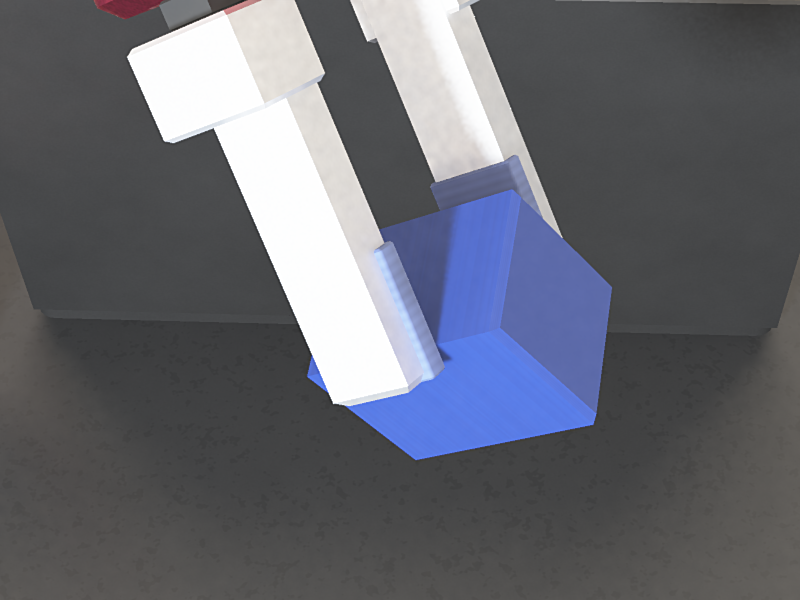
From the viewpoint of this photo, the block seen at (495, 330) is 337 mm away.
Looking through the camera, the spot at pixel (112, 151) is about 715 mm away.
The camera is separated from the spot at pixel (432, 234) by 362 mm.
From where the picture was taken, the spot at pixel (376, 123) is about 694 mm away.
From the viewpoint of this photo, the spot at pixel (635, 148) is 700 mm away.
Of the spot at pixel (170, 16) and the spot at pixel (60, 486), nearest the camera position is the spot at pixel (170, 16).
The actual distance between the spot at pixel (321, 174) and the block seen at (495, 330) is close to 46 mm.
